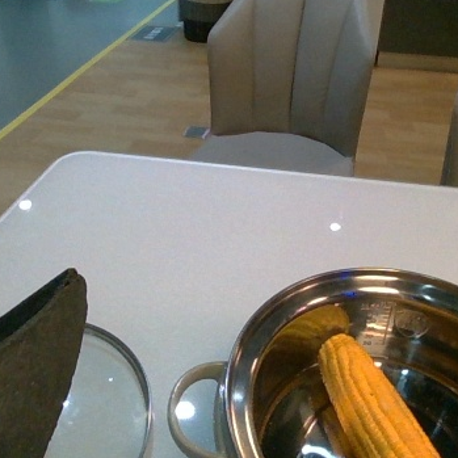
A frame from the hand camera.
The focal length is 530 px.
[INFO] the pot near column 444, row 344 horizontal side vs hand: right
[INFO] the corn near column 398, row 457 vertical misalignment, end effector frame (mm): down 248
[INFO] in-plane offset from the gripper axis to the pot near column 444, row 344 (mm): right 143, down 246
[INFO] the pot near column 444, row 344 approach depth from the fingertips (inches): 8
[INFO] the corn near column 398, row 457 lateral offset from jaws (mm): right 85
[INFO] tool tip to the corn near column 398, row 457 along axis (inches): 5
